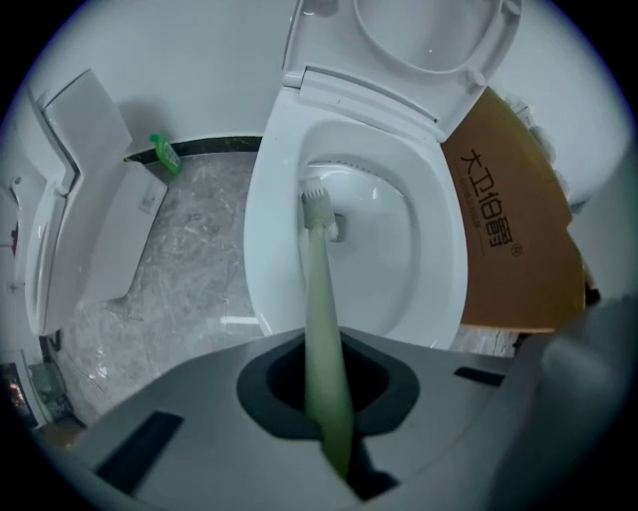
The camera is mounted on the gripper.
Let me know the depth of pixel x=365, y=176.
Pixel x=365, y=176 sits about 34.5 centimeters away.
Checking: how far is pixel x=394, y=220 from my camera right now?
35.6 centimeters.
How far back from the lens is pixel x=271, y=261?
Pixel x=271, y=261 sits about 13.2 centimeters away.
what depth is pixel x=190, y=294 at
44.6 centimeters from the camera.
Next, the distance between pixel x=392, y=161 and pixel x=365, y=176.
Just about 8.5 centimeters.
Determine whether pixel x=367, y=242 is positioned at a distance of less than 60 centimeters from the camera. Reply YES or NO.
YES
